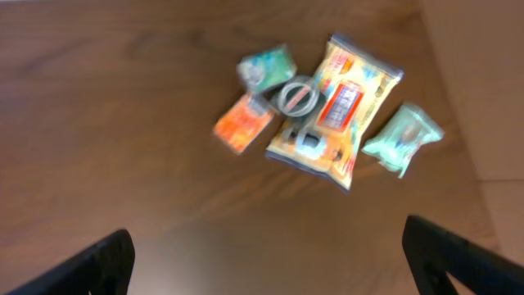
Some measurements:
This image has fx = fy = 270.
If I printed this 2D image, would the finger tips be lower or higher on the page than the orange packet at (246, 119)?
lower
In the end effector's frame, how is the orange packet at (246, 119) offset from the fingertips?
left by 2.0 cm, down by 5.2 cm, forward by 29.3 cm
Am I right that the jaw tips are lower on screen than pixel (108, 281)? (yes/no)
no
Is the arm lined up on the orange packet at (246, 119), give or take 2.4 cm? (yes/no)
no
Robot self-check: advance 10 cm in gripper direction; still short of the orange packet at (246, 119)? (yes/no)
yes
